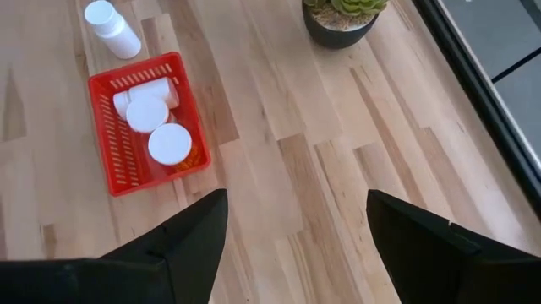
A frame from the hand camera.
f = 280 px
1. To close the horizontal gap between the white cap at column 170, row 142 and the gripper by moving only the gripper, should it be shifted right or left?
Left
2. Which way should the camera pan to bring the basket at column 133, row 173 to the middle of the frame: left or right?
Left
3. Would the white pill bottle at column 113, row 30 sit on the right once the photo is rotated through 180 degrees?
Yes
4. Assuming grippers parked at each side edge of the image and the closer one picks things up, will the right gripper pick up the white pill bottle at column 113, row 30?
No
